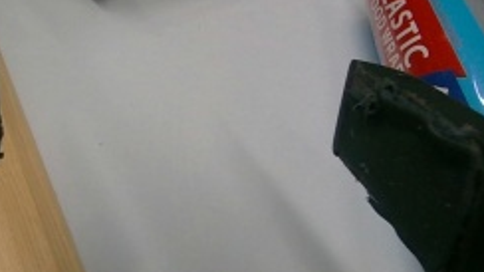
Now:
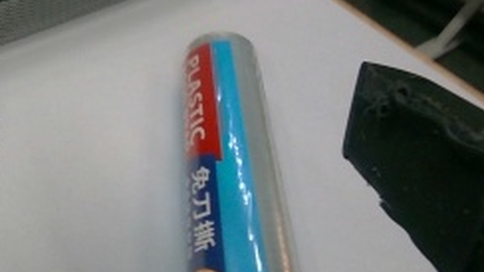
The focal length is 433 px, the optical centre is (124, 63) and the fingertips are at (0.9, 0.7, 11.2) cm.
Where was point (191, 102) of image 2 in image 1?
[394, 23]
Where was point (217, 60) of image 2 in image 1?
out of view
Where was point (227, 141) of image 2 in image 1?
[465, 56]
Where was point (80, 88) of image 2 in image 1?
[241, 20]
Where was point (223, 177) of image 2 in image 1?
[471, 96]
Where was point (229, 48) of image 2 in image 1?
out of view
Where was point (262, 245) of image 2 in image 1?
out of view
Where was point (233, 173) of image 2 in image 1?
[478, 93]
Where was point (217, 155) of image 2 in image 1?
[457, 71]
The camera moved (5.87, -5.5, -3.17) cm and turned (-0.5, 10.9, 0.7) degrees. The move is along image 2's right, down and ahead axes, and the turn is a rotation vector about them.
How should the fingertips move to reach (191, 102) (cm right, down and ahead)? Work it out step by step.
Same point in image 1: (394, 23)
Lens distortion: small
Corrected for the turn = (394, 23) rotated by (0.5, -10.9, -0.7) degrees = (290, 20)
Disparity in x = 290 - 191 = 99 px
Pixels from centre = 290 - 124 = 166 px
Depth = (focal length * move right - pixels from centre * move ahead) / disparity = (433 * 5.87 - 166 * (-3.17)) / 99 = (2541.71 - (-526.22)) / 99 = 3067.93 / 99 = 31.0 cm
Right of the camera = (x - centre x) * depth / focal length = (191 - 124) * 31.0 / 433 = 4.8 cm
Down from the camera = (y - centre y) * depth / focal length = (102 - 63) * 31.0 / 433 = 2.8 cm
Offset = (right, down, depth) - fingertips = (4.8, 2.8, 31.0) - (0.9, 0.7, 11.2) = (3.9, 2.1, 19.8) cm
Between the fingers? no
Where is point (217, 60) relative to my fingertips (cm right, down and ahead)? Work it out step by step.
Same point in image 1: out of view, so can't triangulate
Depth ≈ 31.4 cm
Right of the camera = (x - centre x) * depth / focal length = (217 - 124) * 31.4 / 433 = 6.7 cm
Down from the camera = (y - centre y) * depth / focal length = (60 - 63) * 31.4 / 433 = -0.2 cm
Offset = (right, down, depth) - fingertips = (6.7, -0.2, 31.4) - (0.9, 0.7, 11.2) = (5.8, -0.9, 20.2) cm
Between the fingers? no
